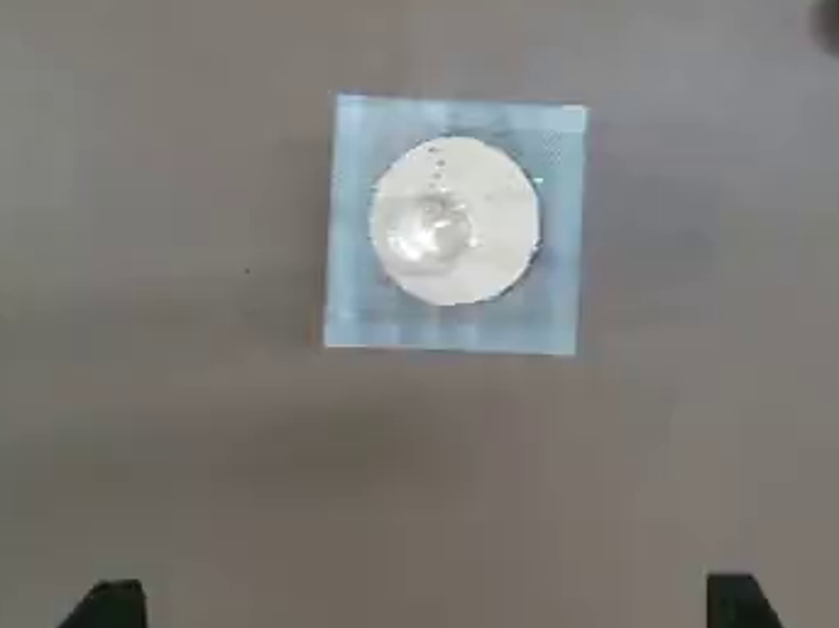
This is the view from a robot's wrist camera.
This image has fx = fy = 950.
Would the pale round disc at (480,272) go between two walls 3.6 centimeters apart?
No

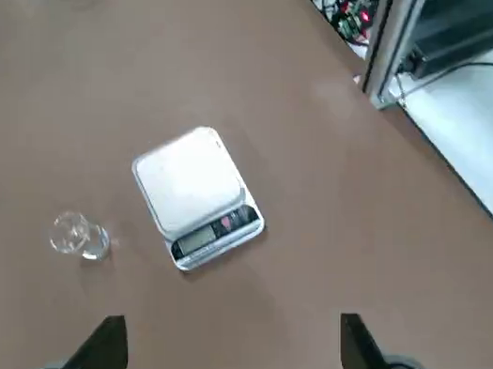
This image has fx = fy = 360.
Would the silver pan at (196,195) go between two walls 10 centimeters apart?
No

